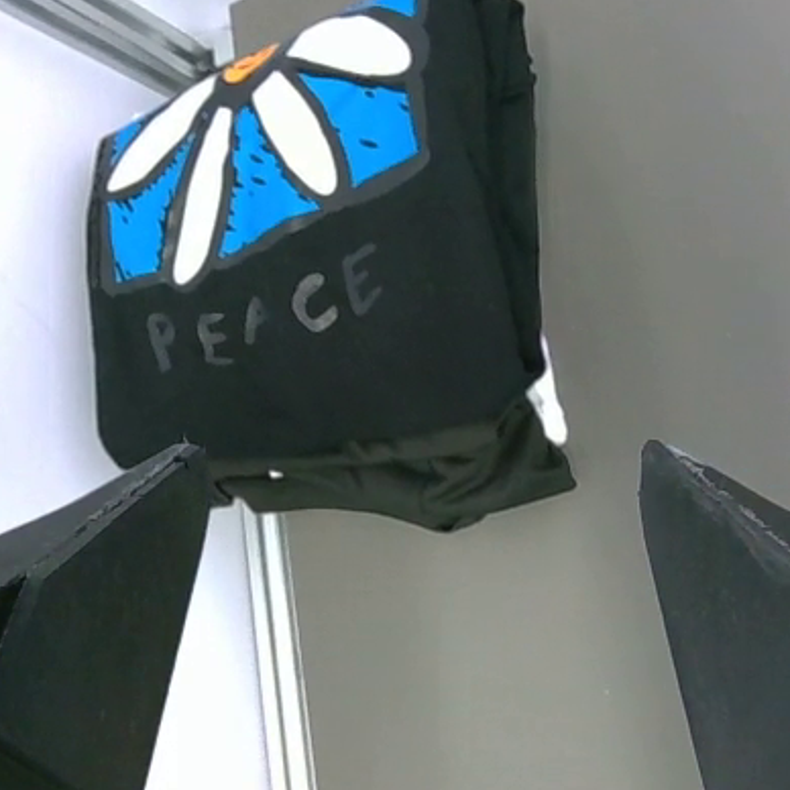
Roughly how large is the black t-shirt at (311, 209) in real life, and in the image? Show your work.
Actual span: about 18.8 cm
Edges: (303, 30), (324, 451)
Apparent span = sqrt((324 - 303)^2 + (451 - 30)^2) = 422 px
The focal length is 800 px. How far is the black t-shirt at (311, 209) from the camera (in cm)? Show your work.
Distance from the camera = focal length * actual span / apparent span = 800 * 18.8 / 422 = 35.6 cm
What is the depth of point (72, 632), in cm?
9.4
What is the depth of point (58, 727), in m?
0.090
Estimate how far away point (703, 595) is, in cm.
11.4
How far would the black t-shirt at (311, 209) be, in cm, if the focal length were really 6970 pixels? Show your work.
Distance from the camera = focal length * actual span / apparent span = 6970 * 18.8 / 422 = 310.5 cm
